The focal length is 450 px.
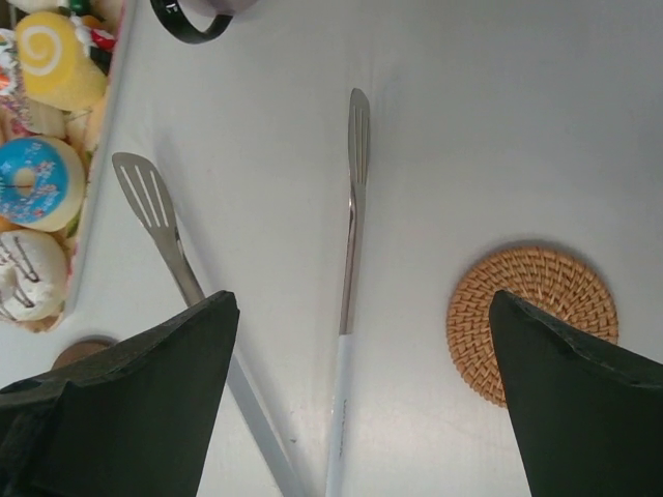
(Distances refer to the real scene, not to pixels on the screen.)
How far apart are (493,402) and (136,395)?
0.761 ft

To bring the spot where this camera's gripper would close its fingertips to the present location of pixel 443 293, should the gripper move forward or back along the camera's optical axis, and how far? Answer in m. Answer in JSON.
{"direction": "forward", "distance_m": 0.126}

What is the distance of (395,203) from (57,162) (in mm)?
234

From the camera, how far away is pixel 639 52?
0.777 feet

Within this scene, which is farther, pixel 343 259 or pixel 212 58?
pixel 212 58

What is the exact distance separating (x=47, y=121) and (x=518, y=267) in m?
0.34

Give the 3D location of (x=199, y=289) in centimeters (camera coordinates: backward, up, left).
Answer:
(-32.0, -2.9, 9.1)

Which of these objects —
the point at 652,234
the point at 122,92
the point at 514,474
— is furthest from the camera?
the point at 122,92

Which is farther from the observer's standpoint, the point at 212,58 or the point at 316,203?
the point at 212,58

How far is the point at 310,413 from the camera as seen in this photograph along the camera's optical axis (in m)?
0.30

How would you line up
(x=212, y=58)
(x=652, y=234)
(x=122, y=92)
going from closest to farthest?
1. (x=652, y=234)
2. (x=212, y=58)
3. (x=122, y=92)

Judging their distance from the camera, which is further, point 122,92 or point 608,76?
point 122,92

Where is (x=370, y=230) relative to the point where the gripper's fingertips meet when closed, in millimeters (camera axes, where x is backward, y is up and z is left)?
(-139, 29, -15)

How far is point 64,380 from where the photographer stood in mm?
80

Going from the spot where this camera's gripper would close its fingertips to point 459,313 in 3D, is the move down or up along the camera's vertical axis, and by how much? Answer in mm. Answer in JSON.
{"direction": "down", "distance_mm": 23}

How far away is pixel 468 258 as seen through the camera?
26.9 cm

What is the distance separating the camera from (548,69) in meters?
0.25

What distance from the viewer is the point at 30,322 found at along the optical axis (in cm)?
36.1

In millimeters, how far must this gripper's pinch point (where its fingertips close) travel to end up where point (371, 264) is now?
140

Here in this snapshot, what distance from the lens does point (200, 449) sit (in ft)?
0.39

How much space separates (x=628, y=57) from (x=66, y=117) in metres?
0.37

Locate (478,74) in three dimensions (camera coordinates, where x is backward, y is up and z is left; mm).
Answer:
(-265, 106, -90)

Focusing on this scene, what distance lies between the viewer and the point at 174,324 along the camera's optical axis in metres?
0.11

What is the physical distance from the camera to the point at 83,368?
88 mm

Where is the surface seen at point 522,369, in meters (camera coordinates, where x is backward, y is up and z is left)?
(-0.115, -0.032, -0.051)

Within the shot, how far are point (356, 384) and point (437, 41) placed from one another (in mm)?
224

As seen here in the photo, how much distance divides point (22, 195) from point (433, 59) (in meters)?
0.29
